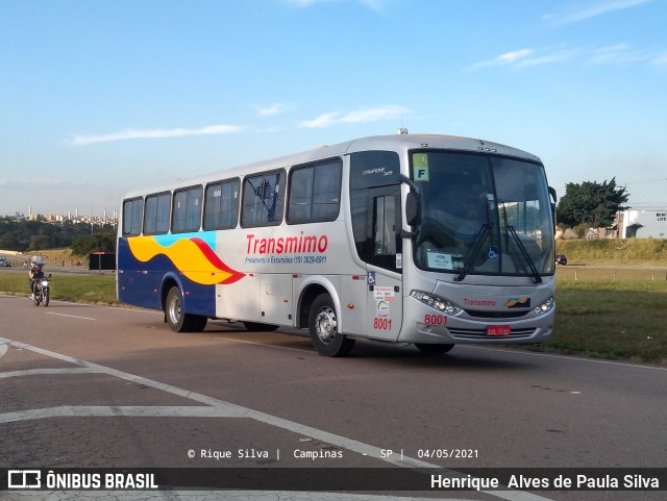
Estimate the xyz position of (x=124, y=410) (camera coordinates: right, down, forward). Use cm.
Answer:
(-228, 175, 865)

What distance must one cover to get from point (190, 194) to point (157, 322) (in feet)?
16.1

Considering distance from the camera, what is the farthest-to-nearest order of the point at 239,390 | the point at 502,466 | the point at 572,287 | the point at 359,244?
the point at 572,287 → the point at 359,244 → the point at 239,390 → the point at 502,466

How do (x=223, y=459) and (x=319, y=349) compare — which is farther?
(x=319, y=349)

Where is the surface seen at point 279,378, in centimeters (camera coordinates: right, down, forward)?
(-75, 178, 1101)

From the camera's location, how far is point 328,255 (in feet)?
43.2

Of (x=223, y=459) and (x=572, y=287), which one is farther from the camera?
(x=572, y=287)

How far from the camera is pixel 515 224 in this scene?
1188 cm

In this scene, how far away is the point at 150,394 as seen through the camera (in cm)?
970

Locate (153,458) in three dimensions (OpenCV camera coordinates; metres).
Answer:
(-1.51, 1.75, 6.66)

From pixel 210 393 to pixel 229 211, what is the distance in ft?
24.2

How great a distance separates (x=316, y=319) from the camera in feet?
44.4

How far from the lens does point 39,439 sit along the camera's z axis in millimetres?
7367

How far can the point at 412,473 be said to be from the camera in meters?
6.23

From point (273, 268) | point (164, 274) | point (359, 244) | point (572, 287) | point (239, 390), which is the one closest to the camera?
point (239, 390)

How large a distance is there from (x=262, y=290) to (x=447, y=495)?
9.83m

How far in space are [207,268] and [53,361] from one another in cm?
511

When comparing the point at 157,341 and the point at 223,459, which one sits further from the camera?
the point at 157,341

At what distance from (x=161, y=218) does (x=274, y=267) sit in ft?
19.8

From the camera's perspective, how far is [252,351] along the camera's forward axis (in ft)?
47.3

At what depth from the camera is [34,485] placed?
19.6ft

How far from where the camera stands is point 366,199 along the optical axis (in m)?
12.4

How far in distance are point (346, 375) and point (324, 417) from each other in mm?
2966
